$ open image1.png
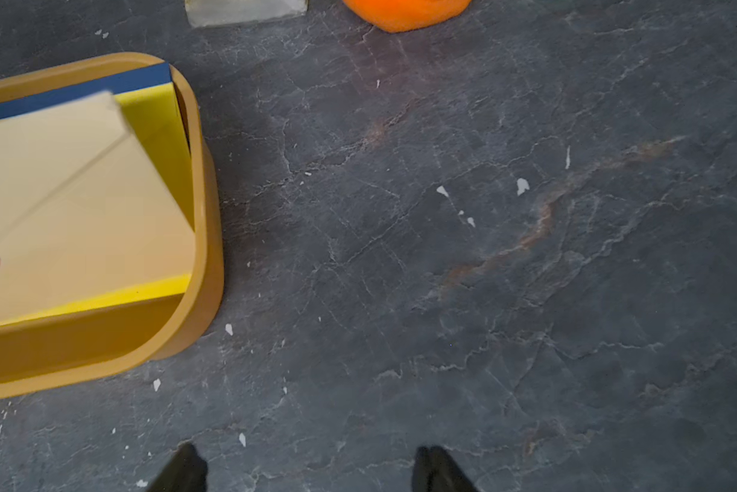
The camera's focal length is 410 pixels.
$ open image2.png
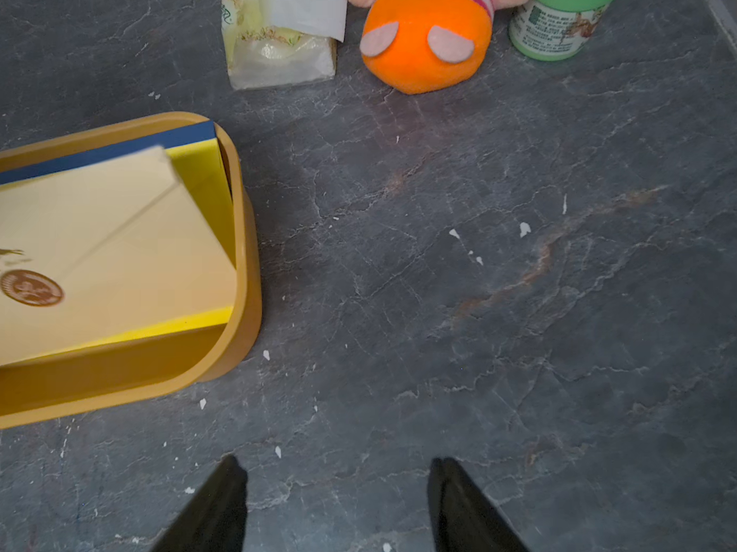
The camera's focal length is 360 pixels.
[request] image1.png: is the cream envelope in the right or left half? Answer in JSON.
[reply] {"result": "left"}
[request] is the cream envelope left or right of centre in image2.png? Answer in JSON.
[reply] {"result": "left"}
